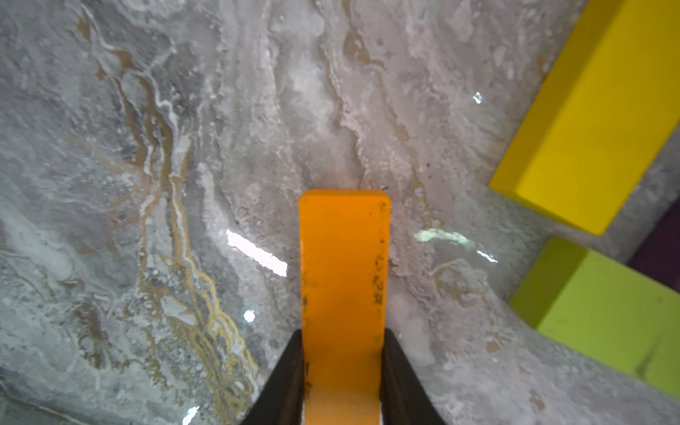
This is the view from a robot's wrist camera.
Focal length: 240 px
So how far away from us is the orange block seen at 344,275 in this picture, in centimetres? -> approx. 7.6 centimetres
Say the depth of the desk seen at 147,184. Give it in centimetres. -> approx. 8.8 centimetres
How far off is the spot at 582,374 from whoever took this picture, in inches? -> approx. 3.8 inches
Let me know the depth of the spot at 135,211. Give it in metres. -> approx. 0.091 metres
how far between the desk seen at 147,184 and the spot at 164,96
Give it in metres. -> approx. 0.030 metres
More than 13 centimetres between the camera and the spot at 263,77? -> no
